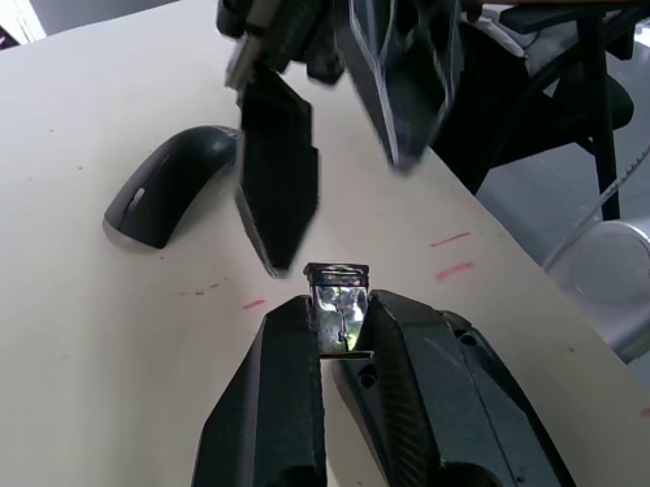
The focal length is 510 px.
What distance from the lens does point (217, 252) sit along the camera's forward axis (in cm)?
29.2

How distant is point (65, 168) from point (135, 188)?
107mm

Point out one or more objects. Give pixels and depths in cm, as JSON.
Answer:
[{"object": "receiver", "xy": [336, 295], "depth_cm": 10.3}]

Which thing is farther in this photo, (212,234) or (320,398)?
(212,234)

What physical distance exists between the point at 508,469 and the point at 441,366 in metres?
0.02

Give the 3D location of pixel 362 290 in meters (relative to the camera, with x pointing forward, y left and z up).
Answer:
(0.104, -0.007, -0.010)

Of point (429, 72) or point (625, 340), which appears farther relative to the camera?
point (625, 340)

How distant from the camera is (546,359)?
220 millimetres

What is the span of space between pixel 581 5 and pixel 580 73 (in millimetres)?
175

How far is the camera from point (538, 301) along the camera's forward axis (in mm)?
240

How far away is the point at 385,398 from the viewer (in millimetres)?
84

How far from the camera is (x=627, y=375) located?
0.21 meters

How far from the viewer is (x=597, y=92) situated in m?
0.83

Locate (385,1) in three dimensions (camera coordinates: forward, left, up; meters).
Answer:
(0.106, -0.012, 0.049)

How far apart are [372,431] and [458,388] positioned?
0.12 meters

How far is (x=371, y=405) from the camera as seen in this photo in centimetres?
17.9

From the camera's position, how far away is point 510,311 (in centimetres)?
23.9

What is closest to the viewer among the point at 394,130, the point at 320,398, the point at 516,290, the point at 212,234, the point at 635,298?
the point at 320,398
